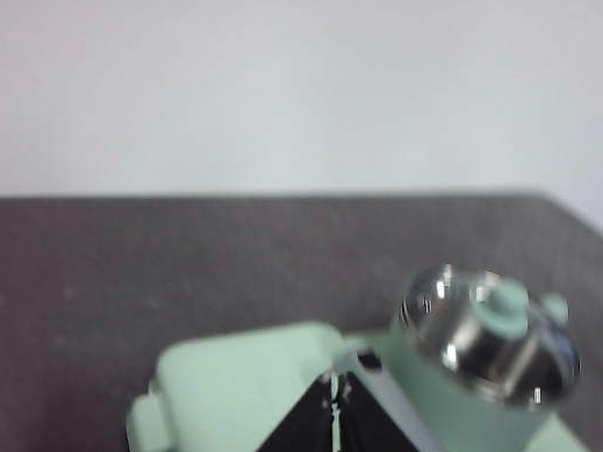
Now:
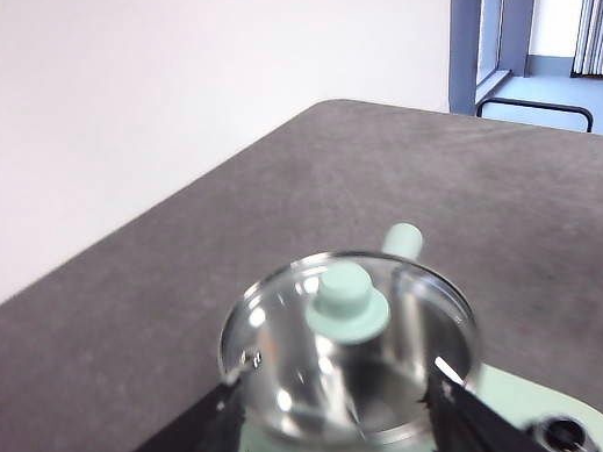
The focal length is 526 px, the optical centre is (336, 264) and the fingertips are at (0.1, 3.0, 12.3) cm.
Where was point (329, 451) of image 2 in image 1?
[445, 371]
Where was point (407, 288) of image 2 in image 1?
[539, 332]
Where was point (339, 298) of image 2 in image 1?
[503, 301]
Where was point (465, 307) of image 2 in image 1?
[573, 364]
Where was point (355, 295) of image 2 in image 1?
[513, 307]
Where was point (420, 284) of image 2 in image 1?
[547, 335]
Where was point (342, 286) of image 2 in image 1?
[509, 296]
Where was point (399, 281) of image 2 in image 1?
[536, 324]
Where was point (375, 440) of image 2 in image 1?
[474, 383]
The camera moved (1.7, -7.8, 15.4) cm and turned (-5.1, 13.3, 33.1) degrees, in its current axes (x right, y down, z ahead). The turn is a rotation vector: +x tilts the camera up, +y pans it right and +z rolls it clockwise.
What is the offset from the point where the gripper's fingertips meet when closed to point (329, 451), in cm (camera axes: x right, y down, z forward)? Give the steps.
Same point in image 1: (445, 371)
Lens distortion: small
Corrected for the turn = (445, 371) rotated by (5.1, -13.3, -33.1) degrees = (353, 283)
Parallax in y = 283 - 451 = -168 px
Pixels from centre = 283 - 264 = 19 px
Depth = (focal length * move down - pixels from centre * move ahead) / parallax = (526 * (-7.8) - 19 * 15.4) / (-168) = (-4102.8 - 292.6) / (-168) = -4395.4 / (-168) = 26.2 cm
Right of the camera = (x - centre x) * depth / focal length = (329 - 336) * 26.2 / 526 = -0.3 cm
Down from the camera = (y - centre y) * depth / focal length = (451 - 264) * 26.2 / 526 = 9.3 cm
Offset = (right, down, depth) - fingertips = (-0.3, 9.3, 26.2) - (0.1, 3.0, 12.3) = (-0.4, 6.3, 13.9) cm
If I closed now, would that point be between the fingertips? no
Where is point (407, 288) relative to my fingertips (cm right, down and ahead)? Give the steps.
Same point in image 1: (539, 332)
Lens distortion: small
Corrected for the turn = (539, 332) rotated by (5.1, -13.3, -33.1) degrees = (405, 203)
Parallax in y = 203 - 288 = -85 px
Pixels from centre = 203 - 264 = -61 px
Depth = (focal length * move down - pixels from centre * move ahead) / parallax = (526 * (-7.8) - (-61) * 15.4) / (-85) = (-4102.8 - (-939.4)) / (-85) = -3163.4 / (-85) = 37.2 cm
Right of the camera = (x - centre x) * depth / focal length = (407 - 336) * 37.2 / 526 = 5.0 cm
Down from the camera = (y - centre y) * depth / focal length = (288 - 264) * 37.2 / 526 = 1.7 cm
Offset = (right, down, depth) - fingertips = (5.0, 1.7, 37.2) - (0.1, 3.0, 12.3) = (4.9, -1.3, 24.9) cm
If I closed now, would that point be between the fingertips? no
